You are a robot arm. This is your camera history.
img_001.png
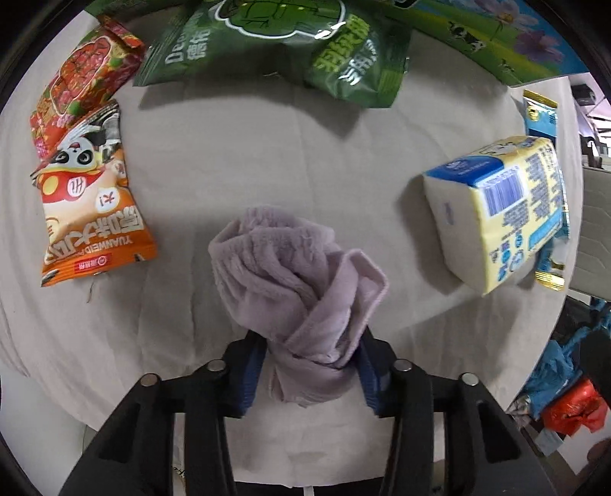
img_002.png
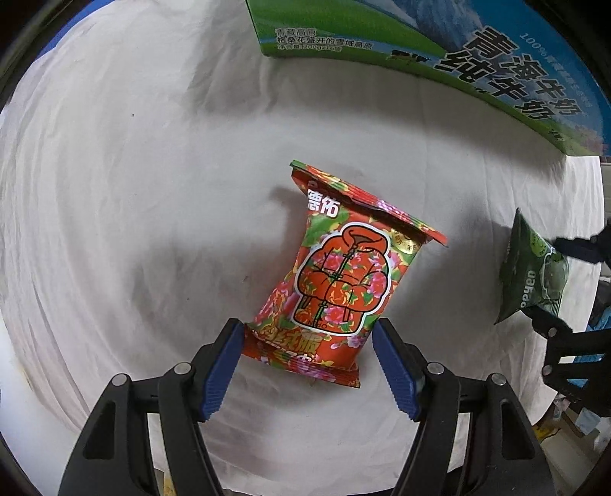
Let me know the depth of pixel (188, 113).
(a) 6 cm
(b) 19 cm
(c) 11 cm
c
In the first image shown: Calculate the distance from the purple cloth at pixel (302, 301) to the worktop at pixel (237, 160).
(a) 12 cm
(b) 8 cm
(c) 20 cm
b
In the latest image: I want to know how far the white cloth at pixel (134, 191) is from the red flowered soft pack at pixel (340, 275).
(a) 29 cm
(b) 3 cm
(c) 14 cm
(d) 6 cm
c
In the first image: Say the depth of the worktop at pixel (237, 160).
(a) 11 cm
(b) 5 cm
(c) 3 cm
a
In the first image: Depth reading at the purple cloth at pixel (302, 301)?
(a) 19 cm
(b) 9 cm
b
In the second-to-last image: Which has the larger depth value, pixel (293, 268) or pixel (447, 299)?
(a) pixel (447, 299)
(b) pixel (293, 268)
a
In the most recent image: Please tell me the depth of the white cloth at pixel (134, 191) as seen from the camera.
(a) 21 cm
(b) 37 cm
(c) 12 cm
c
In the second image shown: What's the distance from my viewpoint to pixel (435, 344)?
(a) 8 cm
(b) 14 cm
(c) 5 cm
b
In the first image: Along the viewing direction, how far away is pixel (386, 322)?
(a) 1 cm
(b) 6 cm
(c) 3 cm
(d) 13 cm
d
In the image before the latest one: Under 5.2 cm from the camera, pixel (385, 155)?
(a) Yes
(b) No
b
